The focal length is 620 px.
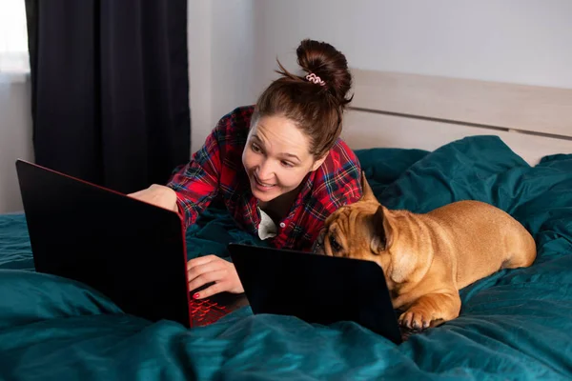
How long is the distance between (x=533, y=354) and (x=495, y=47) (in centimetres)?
179

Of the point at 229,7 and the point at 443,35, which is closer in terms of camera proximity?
the point at 443,35

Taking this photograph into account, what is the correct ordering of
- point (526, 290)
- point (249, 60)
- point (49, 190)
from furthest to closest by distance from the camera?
1. point (249, 60)
2. point (526, 290)
3. point (49, 190)

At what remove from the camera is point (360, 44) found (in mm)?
3107

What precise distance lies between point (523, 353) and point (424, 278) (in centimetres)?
35

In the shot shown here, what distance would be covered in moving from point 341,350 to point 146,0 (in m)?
2.64

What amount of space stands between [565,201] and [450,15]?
3.56 feet

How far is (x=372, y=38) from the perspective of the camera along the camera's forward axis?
10.1 feet

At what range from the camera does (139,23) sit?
3.21 metres

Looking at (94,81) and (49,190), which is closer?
(49,190)

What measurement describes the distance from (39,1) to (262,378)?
96.8 inches

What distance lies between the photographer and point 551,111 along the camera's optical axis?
2594 mm

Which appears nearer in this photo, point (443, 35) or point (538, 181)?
point (538, 181)

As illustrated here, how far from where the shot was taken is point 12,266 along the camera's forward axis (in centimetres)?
171

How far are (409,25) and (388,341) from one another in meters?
2.06

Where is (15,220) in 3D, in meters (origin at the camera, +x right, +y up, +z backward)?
(-0.96, -0.11, -2.21)

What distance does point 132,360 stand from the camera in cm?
108

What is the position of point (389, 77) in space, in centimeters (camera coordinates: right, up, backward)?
(50, 54, -300)

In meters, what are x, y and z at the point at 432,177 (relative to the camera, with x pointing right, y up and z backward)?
(0.54, 0.05, -2.30)

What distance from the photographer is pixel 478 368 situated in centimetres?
117

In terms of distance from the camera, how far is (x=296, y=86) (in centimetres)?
175

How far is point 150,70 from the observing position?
11.1 feet

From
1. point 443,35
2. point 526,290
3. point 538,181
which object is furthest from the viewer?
point 443,35
